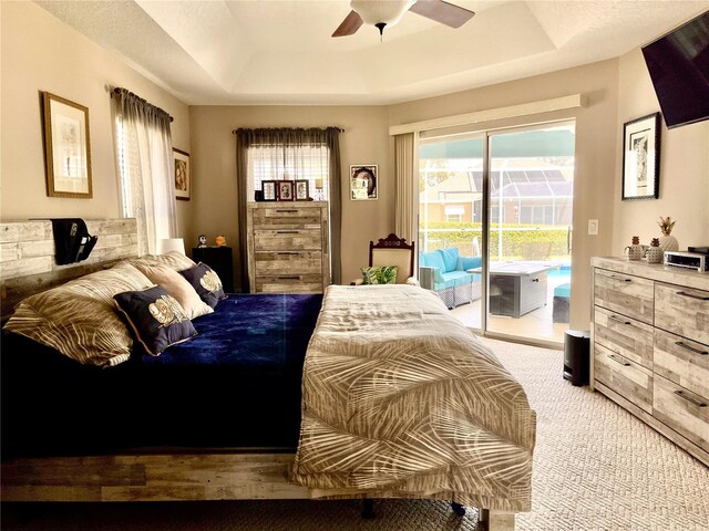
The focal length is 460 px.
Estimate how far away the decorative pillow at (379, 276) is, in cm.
482.0
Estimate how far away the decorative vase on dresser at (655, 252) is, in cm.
306.6
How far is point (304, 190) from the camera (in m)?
5.500
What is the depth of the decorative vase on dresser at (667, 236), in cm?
313.8
